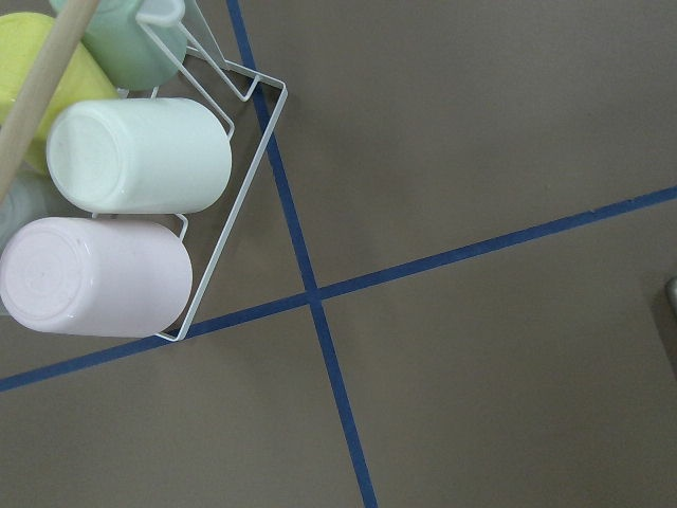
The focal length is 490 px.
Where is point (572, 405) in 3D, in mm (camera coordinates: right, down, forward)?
(181, 115, 380)

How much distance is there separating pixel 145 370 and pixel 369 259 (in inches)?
7.96

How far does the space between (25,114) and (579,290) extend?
0.388 meters

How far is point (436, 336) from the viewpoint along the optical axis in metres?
0.390

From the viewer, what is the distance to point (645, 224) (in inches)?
15.46

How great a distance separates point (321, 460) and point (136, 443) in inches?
5.80

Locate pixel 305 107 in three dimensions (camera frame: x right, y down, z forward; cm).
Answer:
(-2.9, -12.6, 41.6)

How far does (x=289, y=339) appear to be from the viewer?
1.296 feet

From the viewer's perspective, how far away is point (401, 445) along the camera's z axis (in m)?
0.382

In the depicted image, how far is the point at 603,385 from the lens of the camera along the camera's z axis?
380 mm

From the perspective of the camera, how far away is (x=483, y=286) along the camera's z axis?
0.393m

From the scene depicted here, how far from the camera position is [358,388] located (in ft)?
1.275

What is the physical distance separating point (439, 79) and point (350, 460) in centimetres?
31.8

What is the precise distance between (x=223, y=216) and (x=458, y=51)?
241 millimetres

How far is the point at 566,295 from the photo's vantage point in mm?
389

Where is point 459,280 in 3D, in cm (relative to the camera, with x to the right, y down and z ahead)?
(9.7, 1.9, 39.4)

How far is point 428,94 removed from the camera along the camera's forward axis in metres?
0.412
